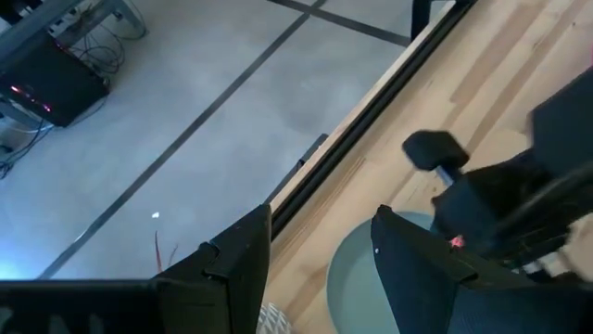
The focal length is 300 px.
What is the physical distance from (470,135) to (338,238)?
0.754 ft

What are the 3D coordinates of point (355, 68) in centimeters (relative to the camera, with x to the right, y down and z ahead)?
(32.2, -57.8, 170.4)

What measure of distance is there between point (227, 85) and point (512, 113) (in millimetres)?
1785

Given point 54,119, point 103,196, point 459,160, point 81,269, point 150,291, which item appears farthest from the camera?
point 54,119

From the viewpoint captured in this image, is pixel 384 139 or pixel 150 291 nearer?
pixel 150 291

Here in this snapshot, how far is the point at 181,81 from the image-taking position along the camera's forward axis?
2120 millimetres

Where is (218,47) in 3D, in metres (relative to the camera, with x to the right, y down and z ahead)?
(-0.588, -0.890, 2.181)

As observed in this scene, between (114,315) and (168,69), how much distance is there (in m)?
2.517

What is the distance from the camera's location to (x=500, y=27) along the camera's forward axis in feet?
1.573

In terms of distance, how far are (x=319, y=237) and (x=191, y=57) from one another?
220.5 cm

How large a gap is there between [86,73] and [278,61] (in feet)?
4.809

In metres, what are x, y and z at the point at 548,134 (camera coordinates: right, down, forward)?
(0.128, -0.018, 0.153)

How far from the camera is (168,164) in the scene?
176.6cm

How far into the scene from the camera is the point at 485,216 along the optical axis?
17.7cm

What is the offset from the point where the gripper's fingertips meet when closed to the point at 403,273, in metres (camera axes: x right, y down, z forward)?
(0.018, 0.009, -0.029)

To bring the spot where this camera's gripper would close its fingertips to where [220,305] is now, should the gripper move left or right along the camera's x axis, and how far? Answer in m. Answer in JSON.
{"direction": "left", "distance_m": 0.024}

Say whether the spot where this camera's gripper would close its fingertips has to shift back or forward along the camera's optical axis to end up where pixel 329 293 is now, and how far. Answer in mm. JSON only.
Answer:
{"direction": "forward", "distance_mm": 245}

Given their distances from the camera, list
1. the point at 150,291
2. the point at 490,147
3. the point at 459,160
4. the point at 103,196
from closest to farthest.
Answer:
1. the point at 150,291
2. the point at 459,160
3. the point at 490,147
4. the point at 103,196

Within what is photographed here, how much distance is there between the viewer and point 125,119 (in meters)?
2.099

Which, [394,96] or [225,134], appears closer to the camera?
[394,96]

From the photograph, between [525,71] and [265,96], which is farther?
[265,96]

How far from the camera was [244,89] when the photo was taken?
6.188 ft

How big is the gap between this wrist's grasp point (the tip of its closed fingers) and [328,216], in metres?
0.313

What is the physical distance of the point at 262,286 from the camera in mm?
91

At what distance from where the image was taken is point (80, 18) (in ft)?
7.846

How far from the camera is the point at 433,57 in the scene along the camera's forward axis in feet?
1.614

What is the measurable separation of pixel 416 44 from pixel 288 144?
1.116m
